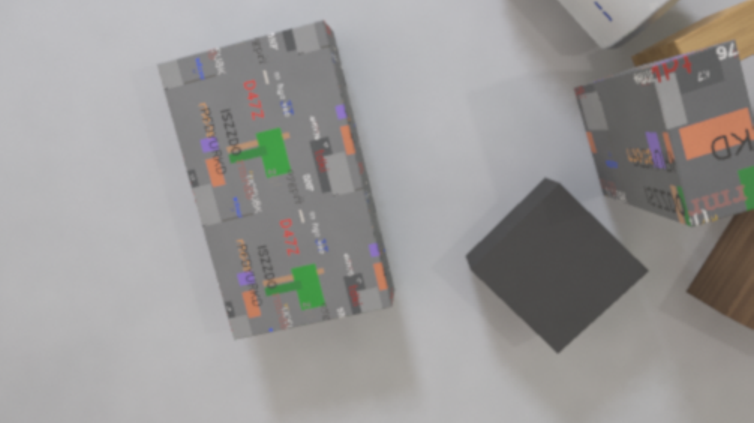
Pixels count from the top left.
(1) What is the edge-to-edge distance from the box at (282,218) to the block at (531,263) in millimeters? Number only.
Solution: 52
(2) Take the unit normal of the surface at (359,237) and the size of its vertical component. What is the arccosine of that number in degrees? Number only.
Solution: 0
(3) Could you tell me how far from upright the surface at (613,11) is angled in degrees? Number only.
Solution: 40
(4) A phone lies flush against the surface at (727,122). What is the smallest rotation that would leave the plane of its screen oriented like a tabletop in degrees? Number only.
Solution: 0
